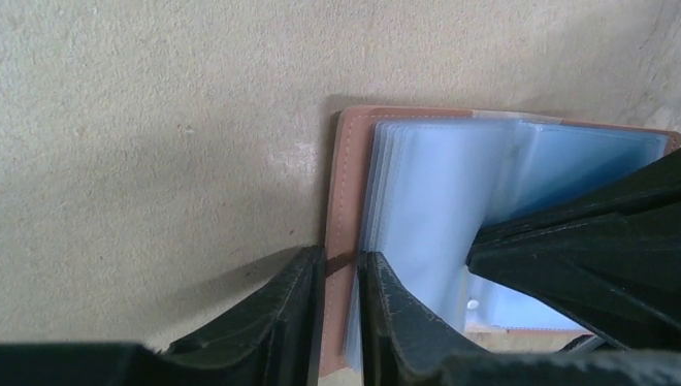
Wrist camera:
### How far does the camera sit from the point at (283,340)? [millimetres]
around 77 mm

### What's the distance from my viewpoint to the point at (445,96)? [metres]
around 0.161 m

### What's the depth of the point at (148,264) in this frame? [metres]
around 0.135 m

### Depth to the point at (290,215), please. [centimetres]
around 15.0 cm

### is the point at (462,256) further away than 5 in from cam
yes

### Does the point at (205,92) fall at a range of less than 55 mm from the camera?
no

